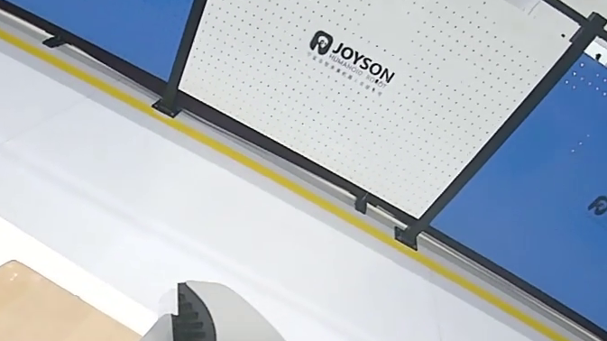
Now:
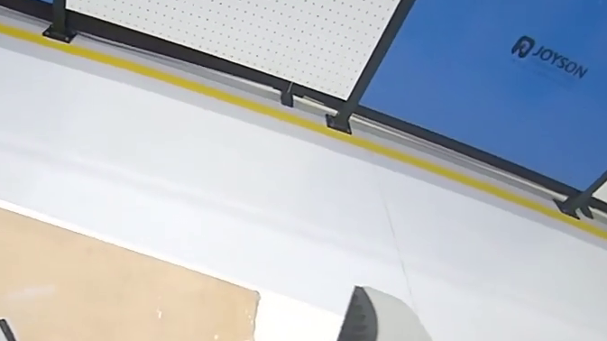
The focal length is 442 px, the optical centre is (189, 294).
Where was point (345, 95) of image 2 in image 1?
[418, 214]
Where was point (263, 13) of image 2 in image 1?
[353, 126]
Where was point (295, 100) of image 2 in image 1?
[368, 208]
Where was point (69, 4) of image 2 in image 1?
[182, 86]
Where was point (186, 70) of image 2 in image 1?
[270, 160]
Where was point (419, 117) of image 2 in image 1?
[485, 247]
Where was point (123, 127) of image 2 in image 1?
[205, 204]
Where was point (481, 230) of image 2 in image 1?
out of view
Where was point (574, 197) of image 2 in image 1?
out of view
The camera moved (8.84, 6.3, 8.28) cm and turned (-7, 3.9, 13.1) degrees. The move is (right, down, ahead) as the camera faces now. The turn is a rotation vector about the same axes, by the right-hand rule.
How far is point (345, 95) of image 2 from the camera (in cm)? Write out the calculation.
Same point in image 1: (418, 214)
Lens distortion: too large to triangulate
Depth ≈ 224.7 cm
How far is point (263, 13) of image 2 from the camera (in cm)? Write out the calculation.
Same point in image 1: (353, 126)
Lens distortion: too large to triangulate
Depth ≈ 199.5 cm
